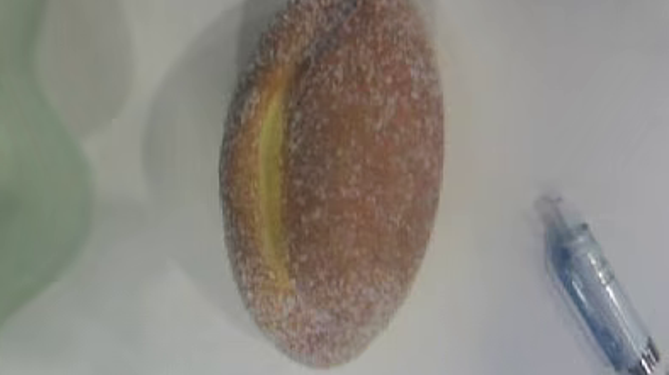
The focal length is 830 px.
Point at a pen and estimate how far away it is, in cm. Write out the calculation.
Location: (576, 258)
Edge pixels: (597, 342), (639, 317)
Apparent size = sqrt((639 - 597)**2 + (342 - 317)**2) = 49 px
Real size ~ 1.6 cm
Depth = focal length * real size / apparent size = 830 * 1.6 / 49 = 27.1 cm
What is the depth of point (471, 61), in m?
0.27
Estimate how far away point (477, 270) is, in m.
0.28
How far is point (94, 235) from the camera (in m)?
0.28
